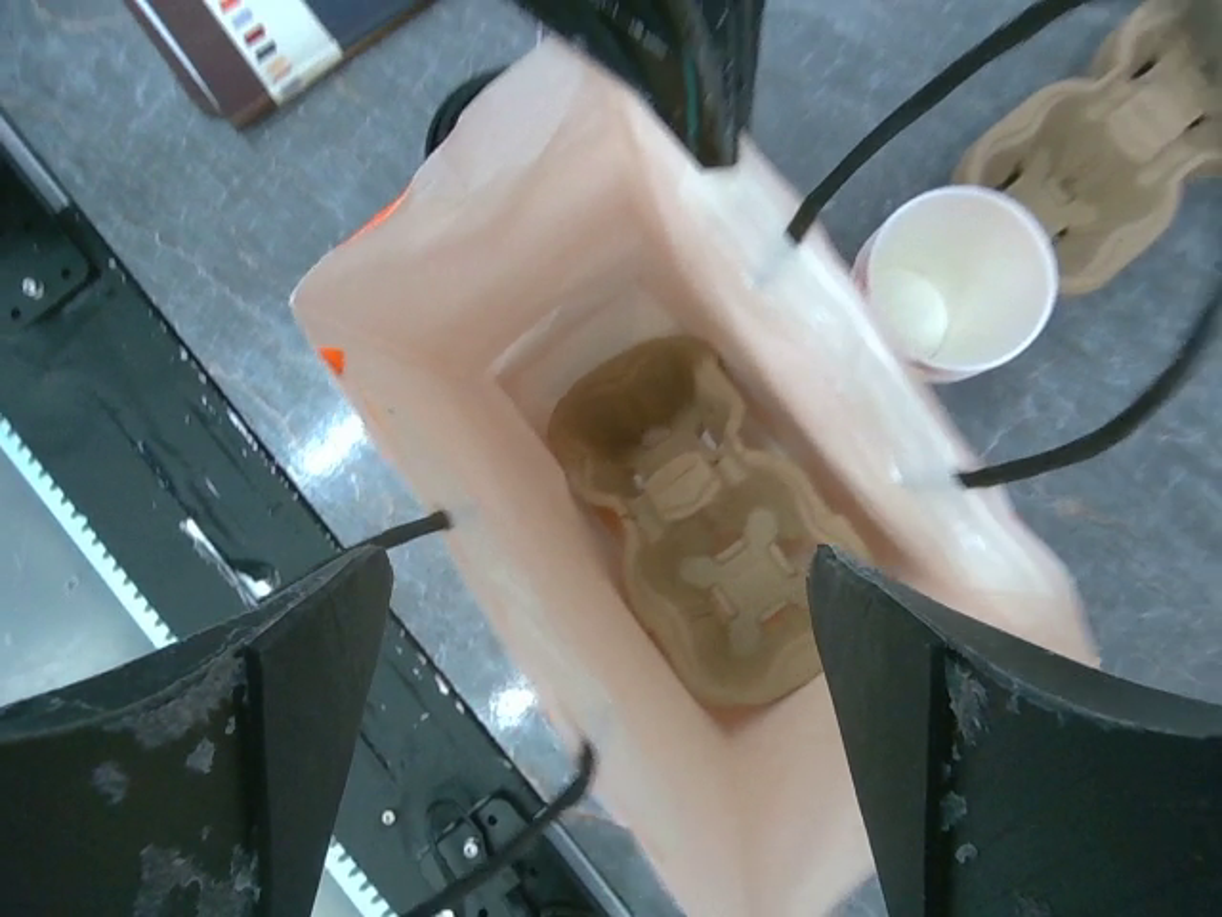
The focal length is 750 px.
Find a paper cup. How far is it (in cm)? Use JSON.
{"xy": [957, 276], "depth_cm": 40.9}
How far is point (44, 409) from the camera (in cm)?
46.7
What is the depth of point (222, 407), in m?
0.468
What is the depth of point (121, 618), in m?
0.462
